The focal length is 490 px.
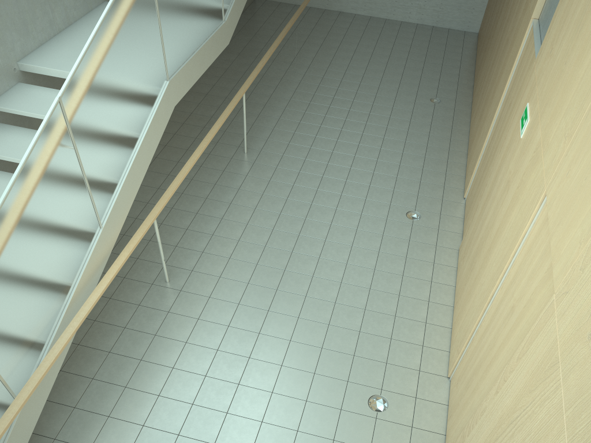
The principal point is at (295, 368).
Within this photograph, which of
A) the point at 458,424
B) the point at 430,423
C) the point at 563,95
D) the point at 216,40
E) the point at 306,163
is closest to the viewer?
the point at 563,95

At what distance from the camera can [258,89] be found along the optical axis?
7984 millimetres

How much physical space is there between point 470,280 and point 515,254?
124 centimetres

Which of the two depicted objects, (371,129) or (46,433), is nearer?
(46,433)

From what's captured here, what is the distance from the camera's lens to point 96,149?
3702 mm

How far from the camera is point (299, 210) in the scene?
6.13 metres

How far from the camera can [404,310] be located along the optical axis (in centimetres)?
520

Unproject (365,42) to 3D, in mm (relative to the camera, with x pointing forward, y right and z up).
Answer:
(9348, 1337, 6215)

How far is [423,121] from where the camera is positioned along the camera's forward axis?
7.63m

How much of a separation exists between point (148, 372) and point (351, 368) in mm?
1911

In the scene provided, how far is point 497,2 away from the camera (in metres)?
7.88

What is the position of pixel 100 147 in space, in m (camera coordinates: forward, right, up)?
(3.74, -1.49, 1.68)

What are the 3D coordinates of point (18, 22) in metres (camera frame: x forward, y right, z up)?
(4.62, -2.61, 3.26)

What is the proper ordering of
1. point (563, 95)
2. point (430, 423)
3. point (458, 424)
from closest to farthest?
point (563, 95) → point (458, 424) → point (430, 423)

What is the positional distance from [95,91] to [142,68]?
74 cm

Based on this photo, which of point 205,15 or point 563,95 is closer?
point 563,95

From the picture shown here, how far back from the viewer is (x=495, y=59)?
6609mm

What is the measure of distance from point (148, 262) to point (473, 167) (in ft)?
13.8

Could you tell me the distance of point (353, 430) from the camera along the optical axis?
4307 millimetres

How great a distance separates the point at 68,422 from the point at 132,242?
166cm

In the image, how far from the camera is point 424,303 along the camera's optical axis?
528cm

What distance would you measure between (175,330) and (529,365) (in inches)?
132

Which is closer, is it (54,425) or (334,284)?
(54,425)
